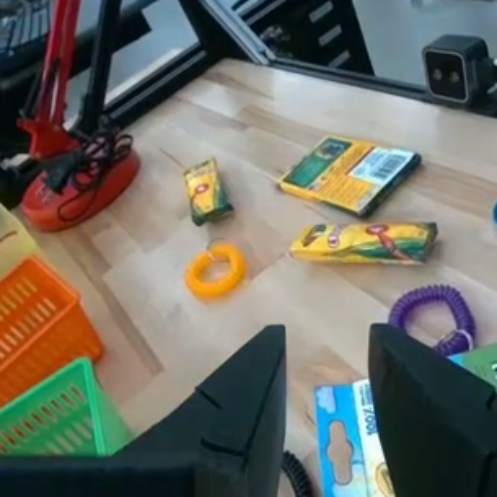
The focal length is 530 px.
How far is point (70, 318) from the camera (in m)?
0.370
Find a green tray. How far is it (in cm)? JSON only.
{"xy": [61, 419], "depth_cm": 32.6}
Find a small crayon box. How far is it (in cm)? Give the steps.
Location: (329, 243)
Endpoints: (292, 243), (432, 243)
Size in the image = 432 - 292 = 140 px
Real size: about 9.7 cm
Distance from the camera = focal length * real size / size in the image = 530 * 9.7 / 140 = 36.7 cm
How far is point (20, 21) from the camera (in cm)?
107.8
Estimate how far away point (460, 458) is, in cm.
6.6
